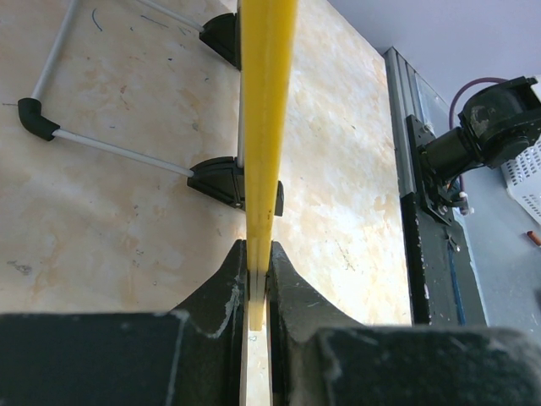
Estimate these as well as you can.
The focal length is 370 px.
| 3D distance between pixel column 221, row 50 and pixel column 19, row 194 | 21.4 centimeters |
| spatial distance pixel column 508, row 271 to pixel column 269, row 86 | 65.7 centimeters |
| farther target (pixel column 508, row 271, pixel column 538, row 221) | pixel column 538, row 221 |
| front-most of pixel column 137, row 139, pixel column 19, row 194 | pixel column 19, row 194 |
